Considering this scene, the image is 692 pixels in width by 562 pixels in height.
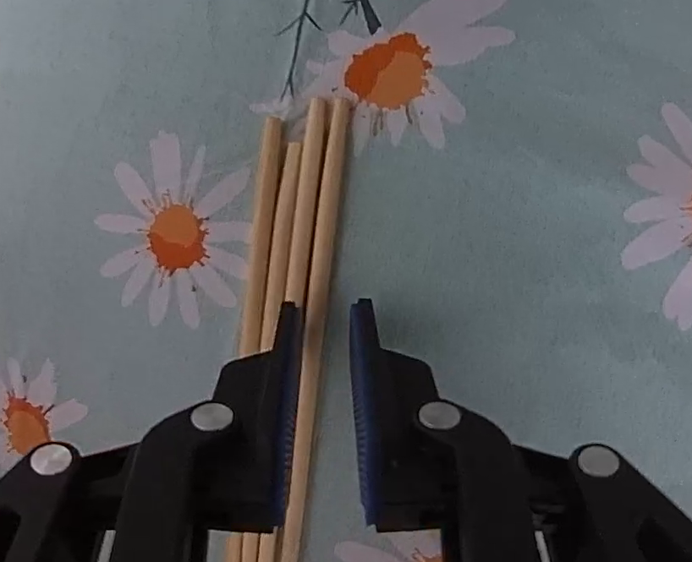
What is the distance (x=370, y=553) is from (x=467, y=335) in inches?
2.92

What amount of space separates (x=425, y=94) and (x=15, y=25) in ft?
0.513

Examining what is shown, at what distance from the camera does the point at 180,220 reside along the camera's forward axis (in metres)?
0.143

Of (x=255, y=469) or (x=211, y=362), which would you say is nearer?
(x=255, y=469)

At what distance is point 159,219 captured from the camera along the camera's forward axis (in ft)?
0.475

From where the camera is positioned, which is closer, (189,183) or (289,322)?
(289,322)

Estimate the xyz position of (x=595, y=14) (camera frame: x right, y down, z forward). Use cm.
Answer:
(6.8, -6.8, 11.4)

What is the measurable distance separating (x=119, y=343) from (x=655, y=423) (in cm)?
16.0

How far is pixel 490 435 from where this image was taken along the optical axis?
0.080m

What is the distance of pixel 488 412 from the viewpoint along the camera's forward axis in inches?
5.20

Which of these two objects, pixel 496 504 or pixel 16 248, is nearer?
pixel 496 504

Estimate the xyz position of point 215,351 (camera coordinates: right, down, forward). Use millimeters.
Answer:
(-37, 21, 145)

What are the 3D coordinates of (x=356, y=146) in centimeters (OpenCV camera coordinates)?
(0.3, -3.5, 13.1)

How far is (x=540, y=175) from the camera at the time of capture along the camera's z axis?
123 mm

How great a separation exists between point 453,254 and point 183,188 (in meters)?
0.077

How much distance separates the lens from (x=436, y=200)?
0.422ft

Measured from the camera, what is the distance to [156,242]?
146 mm

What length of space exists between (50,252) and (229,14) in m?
0.098

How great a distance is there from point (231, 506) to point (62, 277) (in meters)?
0.117

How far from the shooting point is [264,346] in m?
0.140

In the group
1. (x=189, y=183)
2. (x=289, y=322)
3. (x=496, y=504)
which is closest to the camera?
(x=496, y=504)

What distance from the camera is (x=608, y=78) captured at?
0.379 feet

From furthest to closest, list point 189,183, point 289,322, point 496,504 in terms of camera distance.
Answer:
point 189,183 > point 289,322 > point 496,504
